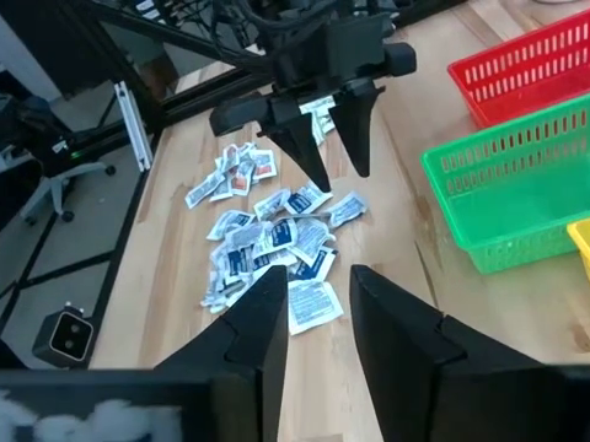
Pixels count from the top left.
Prompt: Range to pixel (253, 388)? Answer in centimetres. Just the number.
Response: 5.5

Prompt: What distance is pixel (583, 161) from the camera at? Answer in centimetres. Just the number.
Response: 34.3

Prompt: Looking at this photo, what's the depth of pixel (406, 96)? Answer in centimetres. Just the number.
Response: 50.1

Prompt: Taking 10 centimetres as the threshold, is pixel (325, 322) beyond it from the camera? (Y/N)
Response: Y.

Prompt: Which is more close to camera, pixel (199, 322) or pixel (73, 104)?
Response: pixel (199, 322)

Prompt: Are the camera and pixel (76, 335) separated by more than 80 centimetres? (Y/N)
Response: N.

